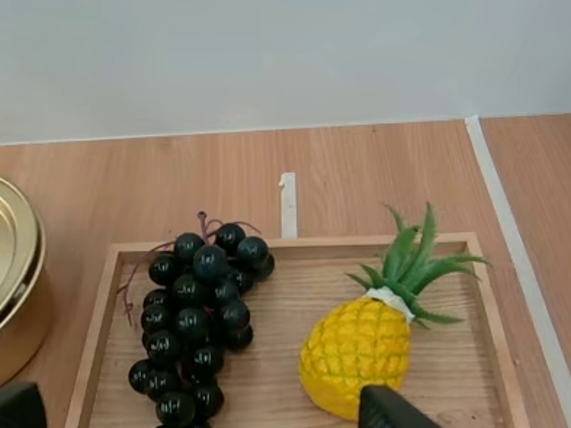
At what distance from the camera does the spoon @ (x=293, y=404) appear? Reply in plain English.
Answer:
I don't see the spoon anywhere in the frame.
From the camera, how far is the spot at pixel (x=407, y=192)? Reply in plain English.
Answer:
45.4 cm or so.
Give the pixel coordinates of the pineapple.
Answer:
(x=361, y=351)
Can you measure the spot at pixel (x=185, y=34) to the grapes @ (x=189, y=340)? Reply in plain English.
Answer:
The distance is about 24.9 cm.
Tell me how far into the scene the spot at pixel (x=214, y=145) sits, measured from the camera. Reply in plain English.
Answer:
That's 50.7 cm.
